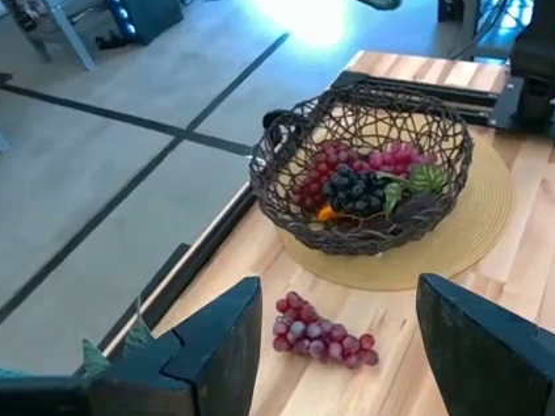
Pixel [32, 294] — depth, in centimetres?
Estimated at 187.5cm.
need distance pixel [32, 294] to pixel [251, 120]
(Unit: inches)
Around 53.4in.
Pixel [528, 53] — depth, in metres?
That's 0.596m.
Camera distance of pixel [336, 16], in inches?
About 118.2in.
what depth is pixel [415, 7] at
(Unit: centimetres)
Looks like 283.3cm.
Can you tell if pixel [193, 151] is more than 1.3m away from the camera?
yes
